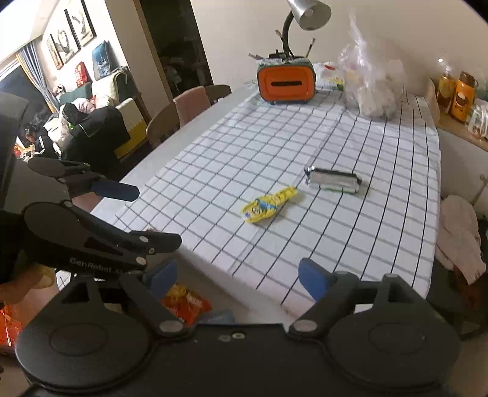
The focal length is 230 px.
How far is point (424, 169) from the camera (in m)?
0.418
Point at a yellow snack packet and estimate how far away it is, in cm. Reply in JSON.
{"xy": [263, 207], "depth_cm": 43.5}
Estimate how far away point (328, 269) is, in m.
0.339
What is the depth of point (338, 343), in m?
0.047
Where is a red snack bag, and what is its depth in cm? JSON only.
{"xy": [80, 71], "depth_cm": 200.5}
